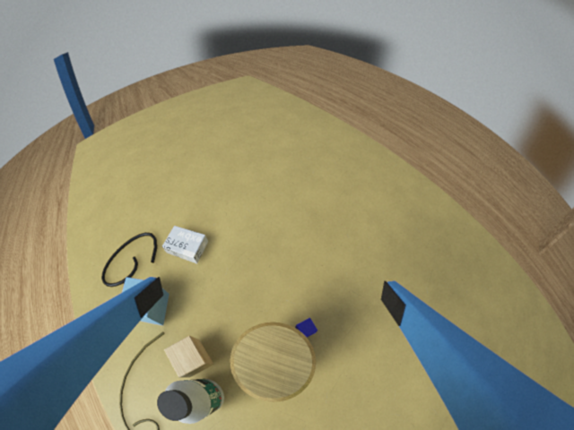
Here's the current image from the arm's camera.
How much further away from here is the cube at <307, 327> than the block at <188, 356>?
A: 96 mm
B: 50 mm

B: 50 mm

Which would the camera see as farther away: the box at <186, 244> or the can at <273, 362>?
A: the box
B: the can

A: the box

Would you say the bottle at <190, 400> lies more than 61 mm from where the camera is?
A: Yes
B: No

A: Yes

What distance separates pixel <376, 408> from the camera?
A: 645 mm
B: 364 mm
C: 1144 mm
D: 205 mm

D: 205 mm

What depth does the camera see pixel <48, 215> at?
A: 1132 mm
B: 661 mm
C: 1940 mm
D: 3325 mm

A: 1132 mm

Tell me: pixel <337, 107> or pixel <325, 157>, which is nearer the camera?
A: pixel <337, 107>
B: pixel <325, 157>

B: pixel <325, 157>

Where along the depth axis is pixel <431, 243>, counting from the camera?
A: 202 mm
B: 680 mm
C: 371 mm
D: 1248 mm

C: 371 mm

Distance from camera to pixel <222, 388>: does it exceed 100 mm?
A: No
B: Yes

B: Yes

